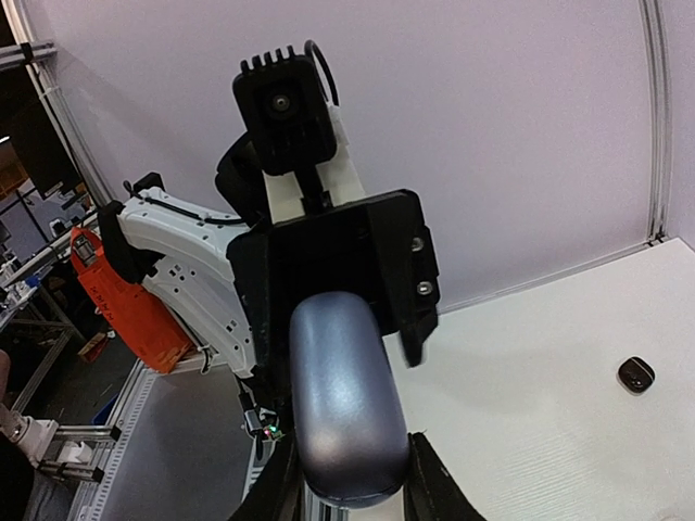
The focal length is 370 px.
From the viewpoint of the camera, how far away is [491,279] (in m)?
0.68

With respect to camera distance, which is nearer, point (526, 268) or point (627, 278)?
point (627, 278)

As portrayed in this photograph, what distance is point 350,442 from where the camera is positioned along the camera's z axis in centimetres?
6.9

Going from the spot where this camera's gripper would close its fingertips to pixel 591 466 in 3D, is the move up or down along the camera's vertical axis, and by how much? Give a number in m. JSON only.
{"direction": "down", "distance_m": 0.199}

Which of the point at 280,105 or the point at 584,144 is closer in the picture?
the point at 280,105

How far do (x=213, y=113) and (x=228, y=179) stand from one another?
0.35m

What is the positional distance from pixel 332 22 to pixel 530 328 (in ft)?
1.83

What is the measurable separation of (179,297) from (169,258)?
5.2cm

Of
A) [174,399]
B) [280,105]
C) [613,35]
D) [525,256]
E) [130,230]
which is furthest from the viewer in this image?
[174,399]

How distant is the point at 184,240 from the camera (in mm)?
341

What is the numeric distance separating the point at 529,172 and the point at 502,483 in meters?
0.48

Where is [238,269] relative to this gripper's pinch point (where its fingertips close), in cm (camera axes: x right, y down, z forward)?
(-4.7, -4.8, 5.7)

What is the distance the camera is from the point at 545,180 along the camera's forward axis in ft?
1.88

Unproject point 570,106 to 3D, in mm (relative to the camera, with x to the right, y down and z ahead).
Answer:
(365, -251, 499)

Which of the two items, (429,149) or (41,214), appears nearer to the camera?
(429,149)

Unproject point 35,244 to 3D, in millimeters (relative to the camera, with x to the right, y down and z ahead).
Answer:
(-3510, -164, 3108)

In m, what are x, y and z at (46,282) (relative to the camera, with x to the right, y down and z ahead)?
(-3.073, 0.237, 2.882)

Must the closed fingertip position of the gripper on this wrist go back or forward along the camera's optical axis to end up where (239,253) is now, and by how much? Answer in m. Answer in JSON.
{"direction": "forward", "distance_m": 0.064}

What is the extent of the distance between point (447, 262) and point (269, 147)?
1.821ft

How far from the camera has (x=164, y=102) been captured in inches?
20.09

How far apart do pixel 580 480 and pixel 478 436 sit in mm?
153

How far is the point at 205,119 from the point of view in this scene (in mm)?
529

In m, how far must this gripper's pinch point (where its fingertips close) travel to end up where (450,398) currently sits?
0.46

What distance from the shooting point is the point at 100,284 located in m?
0.68

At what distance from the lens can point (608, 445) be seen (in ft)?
1.12

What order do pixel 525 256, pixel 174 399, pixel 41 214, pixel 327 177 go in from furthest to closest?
pixel 41 214 > pixel 174 399 > pixel 525 256 > pixel 327 177

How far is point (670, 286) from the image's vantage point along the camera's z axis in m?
0.47
